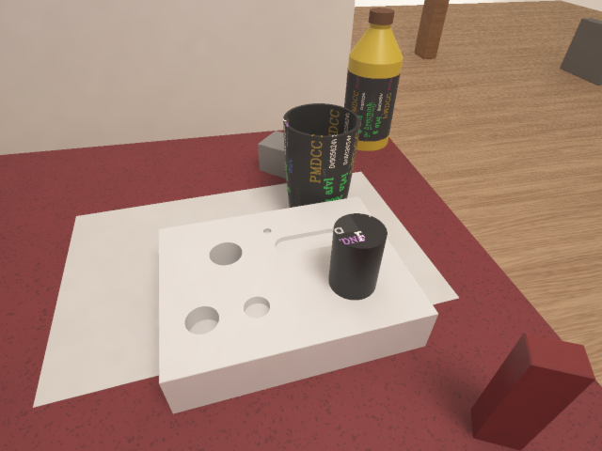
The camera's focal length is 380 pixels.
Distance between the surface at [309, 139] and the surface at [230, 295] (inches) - 6.1 in
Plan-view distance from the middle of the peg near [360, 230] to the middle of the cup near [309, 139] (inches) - 5.8 in
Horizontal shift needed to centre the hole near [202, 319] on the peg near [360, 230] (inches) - 4.6 in
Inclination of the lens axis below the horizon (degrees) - 41 deg
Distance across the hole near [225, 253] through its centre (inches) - 1.1 in
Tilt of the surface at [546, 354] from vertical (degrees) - 90 deg
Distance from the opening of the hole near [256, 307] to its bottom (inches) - 0.3 in
